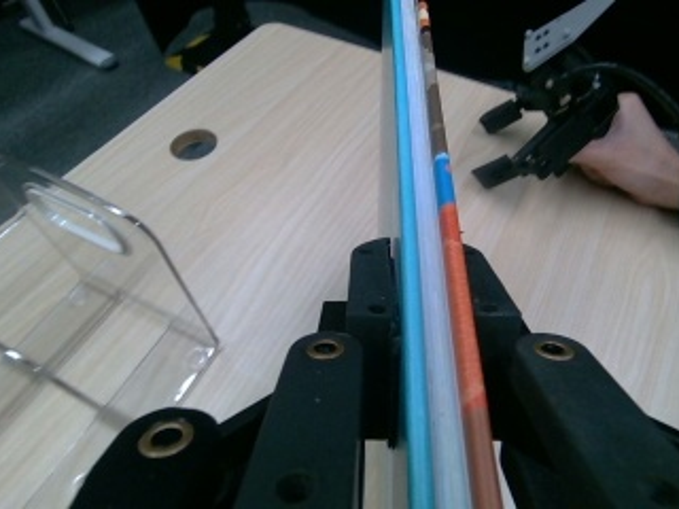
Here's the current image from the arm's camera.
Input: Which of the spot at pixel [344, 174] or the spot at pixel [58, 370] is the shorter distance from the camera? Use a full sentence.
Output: Between the spot at pixel [344, 174] and the spot at pixel [58, 370], the one more in the foreground is the spot at pixel [58, 370].
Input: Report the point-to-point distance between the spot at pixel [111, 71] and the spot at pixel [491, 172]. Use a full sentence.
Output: The spot at pixel [111, 71] and the spot at pixel [491, 172] sit about 172.7 centimetres from each other.
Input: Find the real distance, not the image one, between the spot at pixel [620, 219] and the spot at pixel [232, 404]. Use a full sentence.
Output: The real-world distance between the spot at pixel [620, 219] and the spot at pixel [232, 404] is approximately 37.7 centimetres.
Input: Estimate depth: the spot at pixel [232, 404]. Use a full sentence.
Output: The spot at pixel [232, 404] has a depth from the camera of 33.6 centimetres.
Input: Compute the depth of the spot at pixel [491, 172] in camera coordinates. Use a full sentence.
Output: The spot at pixel [491, 172] lies at roughly 41.7 centimetres from the camera.
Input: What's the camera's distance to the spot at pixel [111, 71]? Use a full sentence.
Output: The range from the camera to the spot at pixel [111, 71] is 172.4 centimetres.
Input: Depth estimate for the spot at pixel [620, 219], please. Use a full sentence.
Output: The depth of the spot at pixel [620, 219] is 41.4 centimetres.
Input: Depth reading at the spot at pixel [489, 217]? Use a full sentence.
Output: The spot at pixel [489, 217] lies at roughly 42.3 centimetres from the camera.
